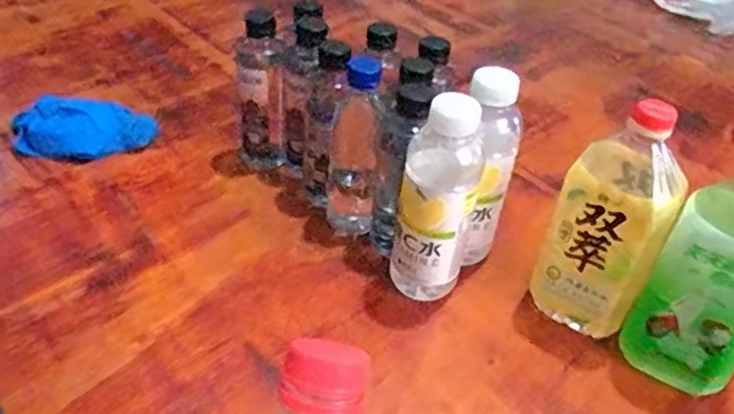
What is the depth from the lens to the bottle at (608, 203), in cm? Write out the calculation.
Opposite edges: (668, 103), (558, 322)
Actual size across the line of sight ≈ 21.2 cm
Size in the image = √((668 - 558)² + (322 - 103)²) = 245 px
Focal length ≈ 640 px
Distance = focal length × actual size / size in the image = 640 × 21.2 / 245 = 55.4 cm
